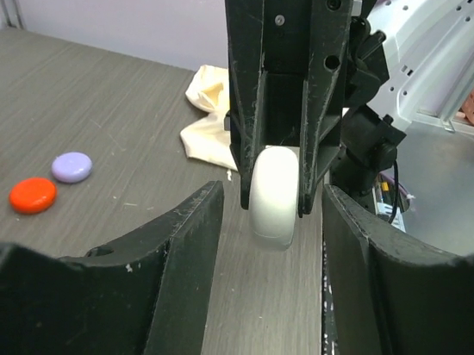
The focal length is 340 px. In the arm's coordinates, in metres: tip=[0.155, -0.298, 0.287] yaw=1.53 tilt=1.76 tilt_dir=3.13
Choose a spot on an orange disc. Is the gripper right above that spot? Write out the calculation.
Orange disc: at (33, 196)
Going straight down, the gripper lands at: (270, 188)
Gap right in the picture ≈ -0.254 m
Gap up in the picture ≈ 0.175 m (measured parallel to the ground, though from here the point appears below the landing spot)
Picture right, in the arm's axes = (cos(yaw), sin(yaw)) = (cos(1.53), sin(1.53)) = (0.041, 0.999)
Picture up, in the arm's axes = (-sin(yaw), cos(yaw)) = (-0.999, 0.041)
Move = gap right × picture right + gap up × picture up = -0.254 × (0.041, 0.999) + 0.175 × (-0.999, 0.041) = (-0.185, -0.247) m
Target = tip + move = (0.155, -0.298) + (-0.185, -0.247) = (-0.030, -0.545) m
Distance to move = √((-0.185)² + (-0.247)²) = 0.309 m
Lined up (within 0.02 m)? 0.309 ≥ 0.02, so no
